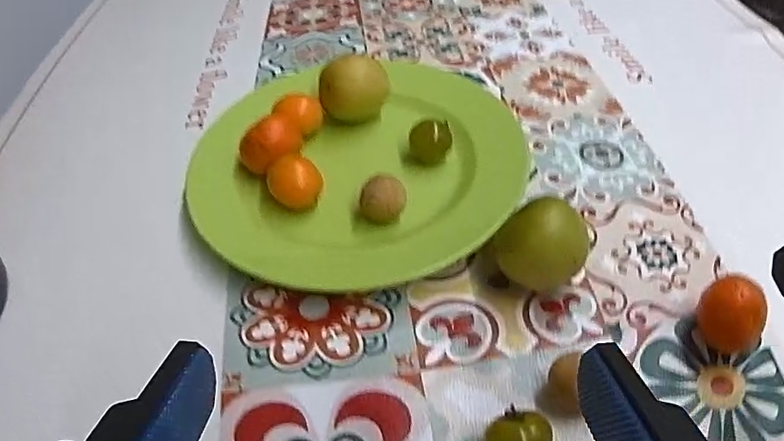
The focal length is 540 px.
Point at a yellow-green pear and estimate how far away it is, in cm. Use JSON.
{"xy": [355, 87], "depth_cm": 35.9}
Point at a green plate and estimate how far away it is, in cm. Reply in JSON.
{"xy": [465, 223], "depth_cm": 29.5}
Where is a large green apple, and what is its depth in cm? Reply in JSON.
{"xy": [542, 244], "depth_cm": 25.1}
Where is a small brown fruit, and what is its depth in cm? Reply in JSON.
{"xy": [385, 197], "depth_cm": 30.1}
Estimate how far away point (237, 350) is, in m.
0.263
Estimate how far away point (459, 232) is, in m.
0.290
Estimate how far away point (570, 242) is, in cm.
25.3
